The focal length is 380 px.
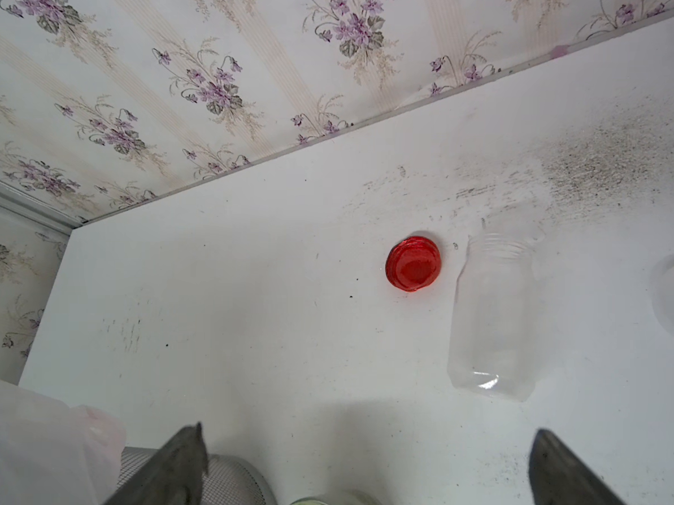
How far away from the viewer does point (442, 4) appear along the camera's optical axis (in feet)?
1.501

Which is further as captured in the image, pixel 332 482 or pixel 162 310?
pixel 162 310

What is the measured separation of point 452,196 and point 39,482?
425mm

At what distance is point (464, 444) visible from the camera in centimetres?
35.4

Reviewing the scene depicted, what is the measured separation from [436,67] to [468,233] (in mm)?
248

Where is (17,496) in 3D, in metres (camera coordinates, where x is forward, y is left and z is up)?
(0.222, 0.170, -0.121)

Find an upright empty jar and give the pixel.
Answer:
(494, 319)

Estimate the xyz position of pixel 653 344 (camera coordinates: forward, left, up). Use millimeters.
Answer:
(310, -272, -73)

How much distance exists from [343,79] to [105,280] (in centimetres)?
55.4

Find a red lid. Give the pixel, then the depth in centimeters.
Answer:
(414, 263), 44.1 centimeters

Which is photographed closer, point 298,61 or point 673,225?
point 673,225

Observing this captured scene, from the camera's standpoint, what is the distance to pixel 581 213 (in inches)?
14.77

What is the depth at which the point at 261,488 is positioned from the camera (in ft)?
1.388

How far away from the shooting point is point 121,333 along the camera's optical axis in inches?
25.77

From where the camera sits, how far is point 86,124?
2.143 feet

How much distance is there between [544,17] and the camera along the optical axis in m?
0.459

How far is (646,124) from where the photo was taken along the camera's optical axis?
1.233 ft

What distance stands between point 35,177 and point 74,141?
15.7cm

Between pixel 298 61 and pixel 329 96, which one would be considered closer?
pixel 298 61
